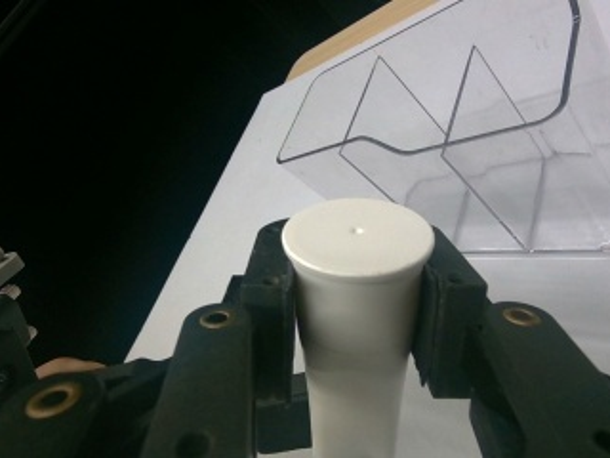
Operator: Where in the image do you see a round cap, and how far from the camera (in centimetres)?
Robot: (359,235), 9 cm
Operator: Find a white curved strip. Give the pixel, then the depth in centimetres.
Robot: White curved strip not visible.
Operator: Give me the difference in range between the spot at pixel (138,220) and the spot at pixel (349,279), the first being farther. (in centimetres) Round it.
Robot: 96 cm.
